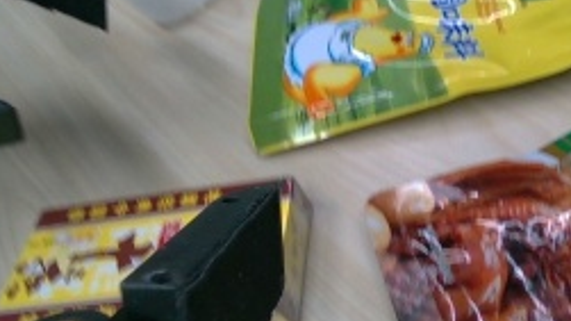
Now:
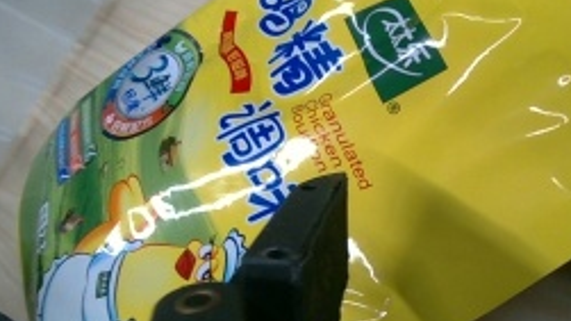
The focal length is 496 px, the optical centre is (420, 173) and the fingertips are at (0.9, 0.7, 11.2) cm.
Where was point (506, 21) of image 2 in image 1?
out of view
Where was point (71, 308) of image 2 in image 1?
[320, 44]
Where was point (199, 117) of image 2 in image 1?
out of view
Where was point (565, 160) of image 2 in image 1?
out of view
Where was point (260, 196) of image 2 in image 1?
[447, 20]
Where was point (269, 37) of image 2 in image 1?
out of view
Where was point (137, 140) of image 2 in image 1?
out of view
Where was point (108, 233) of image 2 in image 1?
[351, 16]
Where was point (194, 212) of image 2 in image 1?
[407, 18]
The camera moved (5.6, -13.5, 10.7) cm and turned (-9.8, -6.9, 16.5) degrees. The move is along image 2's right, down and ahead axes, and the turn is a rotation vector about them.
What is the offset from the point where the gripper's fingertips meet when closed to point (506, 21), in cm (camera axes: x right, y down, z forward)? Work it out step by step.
Same point in image 1: out of view, so can't triangulate
Depth by eye: about 10.3 cm
Right of the camera = (x - centre x) * depth / focal length = (506 - 420) * 10.3 / 496 = 1.8 cm
Down from the camera = (y - centre y) * depth / focal length = (21 - 173) * 10.3 / 496 = -3.2 cm
Offset = (right, down, depth) - fingertips = (1.8, -3.2, 10.3) - (0.9, 0.7, 11.2) = (0.9, -3.9, -0.9) cm
Would closing now pinch that exact spot? no
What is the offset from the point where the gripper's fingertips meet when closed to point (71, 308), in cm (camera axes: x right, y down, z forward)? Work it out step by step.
Same point in image 1: (320, 44)
Lens distortion: small
Without the rotation = (320, 44) rotated by (9.8, 6.9, -16.5) degrees = (331, -19)
Disparity in y = -19 - 308 = -327 px
Pixels from centre = -19 - 173 = -192 px
Depth = (focal length * move down - pixels from centre * move ahead) / disparity = (496 * (-13.5) - (-192) * 10.7) / (-327) = (-6696 - (-2054.4)) / (-327) = -4641.6 / (-327) = 14.2 cm
Right of the camera = (x - centre x) * depth / focal length = (71 - 420) * 14.2 / 496 = -10.0 cm
Down from the camera = (y - centre y) * depth / focal length = (308 - 173) * 14.2 / 496 = 3.9 cm
Offset = (right, down, depth) - fingertips = (-10.0, 3.9, 14.2) - (0.9, 0.7, 11.2) = (-10.9, 3.2, 3.0) cm
Would closing now pinch that exact spot? no
